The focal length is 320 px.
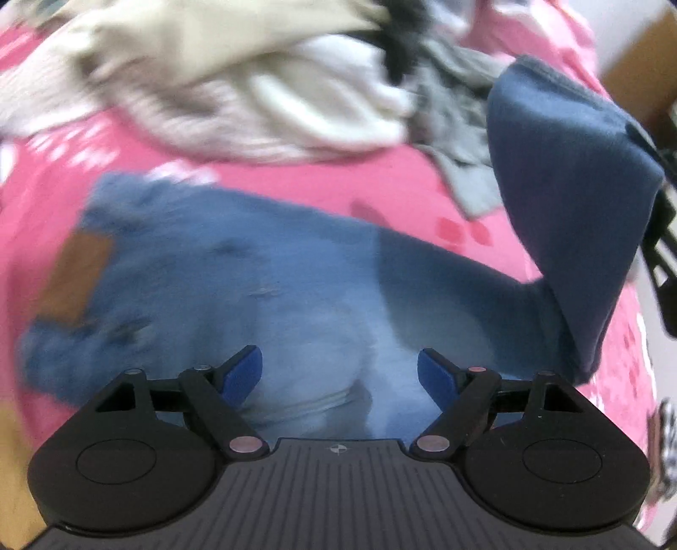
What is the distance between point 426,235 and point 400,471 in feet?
1.024

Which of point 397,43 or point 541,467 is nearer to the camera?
point 541,467

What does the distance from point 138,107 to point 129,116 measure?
0.015 metres

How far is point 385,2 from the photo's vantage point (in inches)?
9.25

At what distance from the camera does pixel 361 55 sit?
242 mm

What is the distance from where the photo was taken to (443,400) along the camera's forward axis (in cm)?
10.4

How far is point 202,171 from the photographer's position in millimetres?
251

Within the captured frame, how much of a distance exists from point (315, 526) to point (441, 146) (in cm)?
46.6

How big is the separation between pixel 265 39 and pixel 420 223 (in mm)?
249

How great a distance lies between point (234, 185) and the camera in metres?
0.261

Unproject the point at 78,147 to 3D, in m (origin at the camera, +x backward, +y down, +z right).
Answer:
(-0.207, -0.121, -0.246)

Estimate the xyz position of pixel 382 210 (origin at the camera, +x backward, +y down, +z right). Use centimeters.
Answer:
(-33.0, -6.9, 4.7)

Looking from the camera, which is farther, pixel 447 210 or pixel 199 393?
pixel 447 210

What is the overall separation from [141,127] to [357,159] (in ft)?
0.788

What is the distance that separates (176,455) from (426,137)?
1.520 ft

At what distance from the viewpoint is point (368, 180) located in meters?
0.345

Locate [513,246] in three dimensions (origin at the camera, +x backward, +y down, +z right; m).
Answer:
(-0.418, -0.041, 0.257)

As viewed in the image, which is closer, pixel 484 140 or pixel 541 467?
pixel 541 467

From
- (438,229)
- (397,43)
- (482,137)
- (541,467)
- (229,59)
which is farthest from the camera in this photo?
(482,137)

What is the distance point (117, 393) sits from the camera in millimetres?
73

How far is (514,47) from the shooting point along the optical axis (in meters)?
0.487

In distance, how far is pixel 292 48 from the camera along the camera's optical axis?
0.228 meters

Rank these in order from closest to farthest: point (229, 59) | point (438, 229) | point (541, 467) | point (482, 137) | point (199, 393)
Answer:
point (541, 467), point (199, 393), point (229, 59), point (438, 229), point (482, 137)
